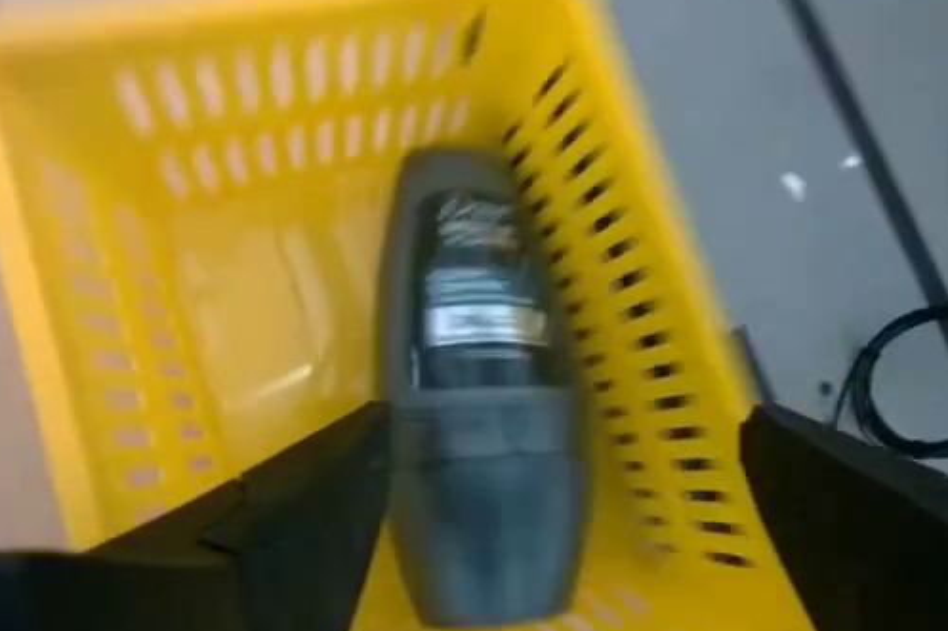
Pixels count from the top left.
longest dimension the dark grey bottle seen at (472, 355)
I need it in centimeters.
Lengthwise, the dark grey bottle seen at (472, 355) comes in at around 10.0 cm.
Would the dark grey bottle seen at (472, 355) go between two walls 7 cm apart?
yes
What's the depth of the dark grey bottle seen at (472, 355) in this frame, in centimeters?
The range from the camera to the dark grey bottle seen at (472, 355) is 11.9 cm.
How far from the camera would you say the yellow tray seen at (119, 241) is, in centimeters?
From where the picture was taken, the yellow tray seen at (119, 241) is about 11.9 cm away.
